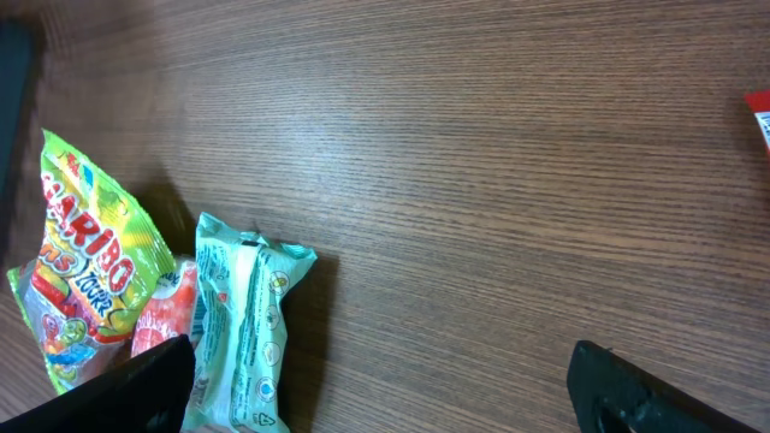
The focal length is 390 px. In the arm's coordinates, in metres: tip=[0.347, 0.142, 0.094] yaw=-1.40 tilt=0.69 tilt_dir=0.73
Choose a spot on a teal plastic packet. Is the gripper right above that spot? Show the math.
Teal plastic packet: at (253, 268)
Spot straight below the gripper: (468, 314)
Error right in the image ≈ -0.108 m
Error up in the image ≈ 0.022 m
Image right, in the arm's axes = (cos(yaw), sin(yaw)) = (cos(-1.40), sin(-1.40)) = (0.170, -0.985)
Image up, in the arm's axes = (-sin(yaw), cos(yaw)) = (0.985, 0.170)
Move = error right × image right + error up × image up = -0.108 × (0.170, -0.985) + 0.022 × (0.985, 0.170) = (0.003, 0.110) m
Target = tip + move = (0.347, 0.142) + (0.003, 0.110) = (0.350, 0.252) m
Distance to move = √(0.003² + 0.110²) = 0.110 m
Lined up (within 0.02 m)? 0.110 ≥ 0.02, so no
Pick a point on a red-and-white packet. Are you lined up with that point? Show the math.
Red-and-white packet: at (758, 100)
Spot straight below the gripper: (468, 314)
Error right in the image ≈ 0.116 m
Error up in the image ≈ 0.088 m
Image right, in the arm's axes = (cos(yaw), sin(yaw)) = (cos(-1.40), sin(-1.40)) = (0.170, -0.985)
Image up, in the arm's axes = (-sin(yaw), cos(yaw)) = (0.985, 0.170)
Move = error right × image right + error up × image up = 0.116 × (0.170, -0.985) + 0.088 × (0.985, 0.170) = (0.106, -0.099) m
Target = tip + move = (0.347, 0.142) + (0.106, -0.099) = (0.453, 0.043) m
Distance to move = √(0.106² + (-0.099)²) = 0.145 m
Lined up (within 0.02 m)? 0.145 ≥ 0.02, so no
